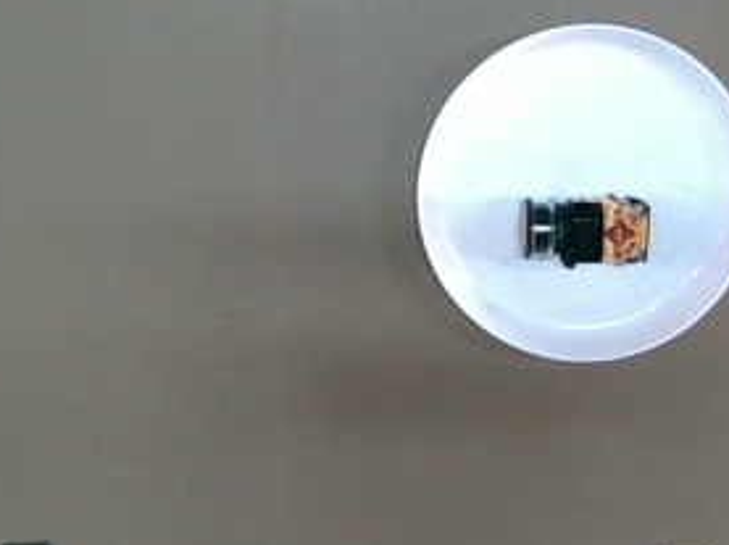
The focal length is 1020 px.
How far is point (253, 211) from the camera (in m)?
0.575
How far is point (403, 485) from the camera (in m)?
0.601
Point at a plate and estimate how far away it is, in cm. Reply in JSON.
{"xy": [590, 109], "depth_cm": 55.9}
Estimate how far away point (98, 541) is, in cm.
60.9
